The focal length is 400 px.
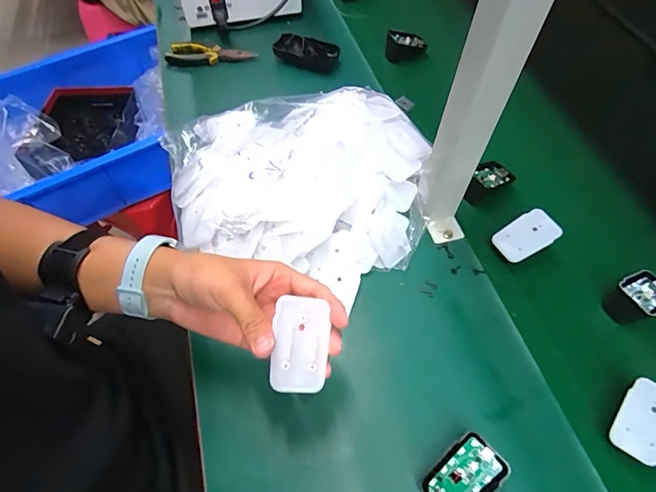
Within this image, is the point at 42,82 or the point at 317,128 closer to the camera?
the point at 317,128

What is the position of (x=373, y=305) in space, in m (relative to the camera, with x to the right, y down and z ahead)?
(0.051, 0.067, 0.451)

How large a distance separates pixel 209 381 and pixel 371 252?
230mm

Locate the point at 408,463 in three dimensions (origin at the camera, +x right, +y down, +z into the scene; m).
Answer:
(0.075, 0.203, 0.373)

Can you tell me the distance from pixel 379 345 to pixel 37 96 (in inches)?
40.96

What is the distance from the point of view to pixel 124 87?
3.147 ft

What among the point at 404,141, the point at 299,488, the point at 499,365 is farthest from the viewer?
the point at 404,141

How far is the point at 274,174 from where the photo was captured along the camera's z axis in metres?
0.493

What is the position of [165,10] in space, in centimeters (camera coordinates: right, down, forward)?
(-32.8, -47.6, 81.6)

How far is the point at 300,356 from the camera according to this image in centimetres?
30.0

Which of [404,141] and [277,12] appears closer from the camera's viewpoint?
[404,141]

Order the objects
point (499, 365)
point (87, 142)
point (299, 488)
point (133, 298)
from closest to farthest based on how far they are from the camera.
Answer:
point (133, 298) < point (299, 488) < point (499, 365) < point (87, 142)

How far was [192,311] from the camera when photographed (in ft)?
1.076

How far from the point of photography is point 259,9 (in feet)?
2.442

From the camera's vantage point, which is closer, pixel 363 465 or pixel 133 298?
pixel 133 298

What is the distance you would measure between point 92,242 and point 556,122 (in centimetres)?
64.5

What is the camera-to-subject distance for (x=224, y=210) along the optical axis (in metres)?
0.477

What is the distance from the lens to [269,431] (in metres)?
0.402

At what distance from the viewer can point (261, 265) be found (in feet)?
1.112

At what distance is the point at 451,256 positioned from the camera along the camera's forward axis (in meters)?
0.491

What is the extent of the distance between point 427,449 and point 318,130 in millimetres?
392

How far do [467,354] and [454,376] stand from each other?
0.027 m

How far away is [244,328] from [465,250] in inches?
12.27
